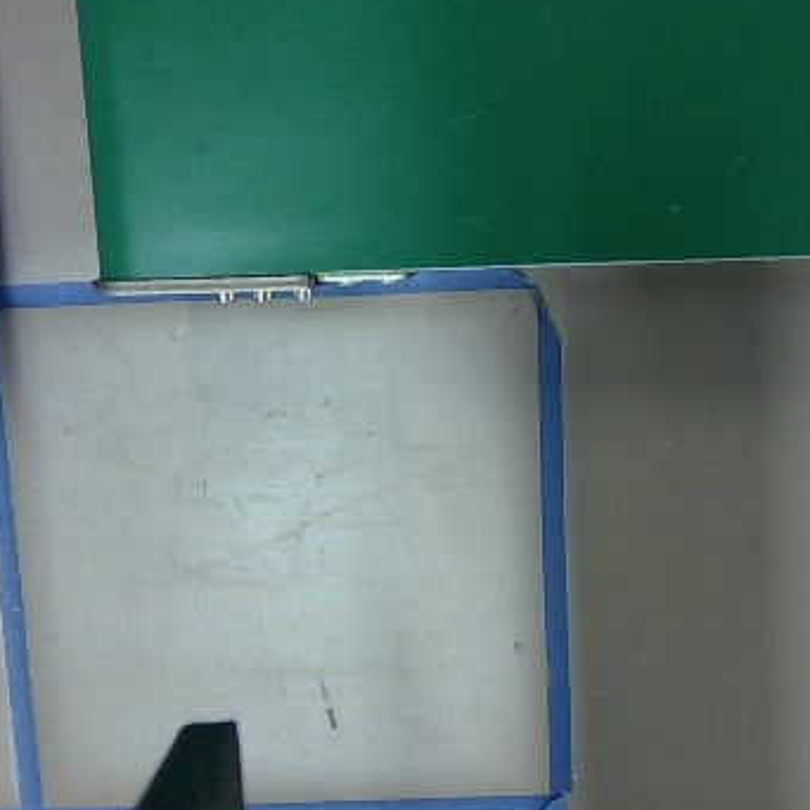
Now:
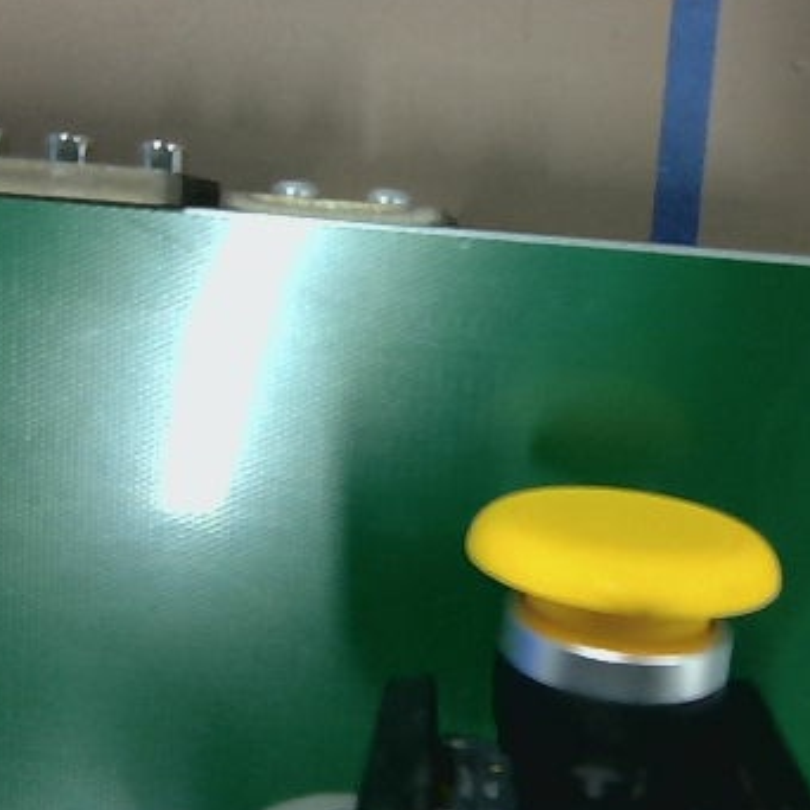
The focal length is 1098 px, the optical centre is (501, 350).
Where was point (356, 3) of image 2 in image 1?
out of view
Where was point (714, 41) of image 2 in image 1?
out of view
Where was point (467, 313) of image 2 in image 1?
out of view
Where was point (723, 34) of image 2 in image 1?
out of view
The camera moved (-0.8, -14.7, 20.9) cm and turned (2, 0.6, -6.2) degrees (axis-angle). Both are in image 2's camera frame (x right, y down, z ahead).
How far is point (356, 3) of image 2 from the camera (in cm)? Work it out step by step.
In image 1: out of view, so can't triangulate
Depth ≈ 23.1 cm
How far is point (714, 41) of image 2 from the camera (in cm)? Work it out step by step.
In image 1: out of view, so can't triangulate
Depth ≈ 23.2 cm
